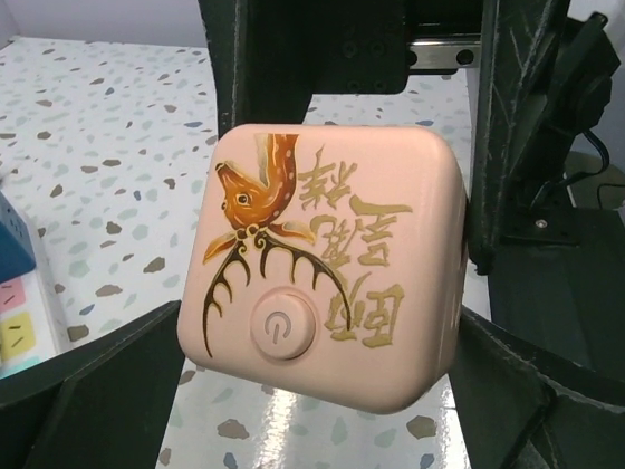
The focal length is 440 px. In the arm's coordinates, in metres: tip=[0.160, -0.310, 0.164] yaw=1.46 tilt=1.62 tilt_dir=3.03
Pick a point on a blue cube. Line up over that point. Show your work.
Blue cube: pixel (3, 257)
Going straight down, the gripper lands at: (332, 462)
Offset right in the image ≈ -0.231 m
Offset up in the image ≈ 0.120 m
Image right, in the arm's axes = (cos(yaw), sin(yaw)) = (cos(1.46), sin(1.46)) = (0.111, 0.994)
Image up, in the arm's axes = (-sin(yaw), cos(yaw)) = (-0.994, 0.111)
Move = offset right × image right + offset up × image up = -0.231 × (0.111, 0.994) + 0.120 × (-0.994, 0.111) = (-0.145, -0.216) m
Target = tip + move = (0.160, -0.310) + (-0.145, -0.216) = (0.015, -0.526) m
Distance to move = √((-0.145)² + (-0.216)²) = 0.260 m
Lined up already (within 0.02 m)? 0.260 ≥ 0.02, so no
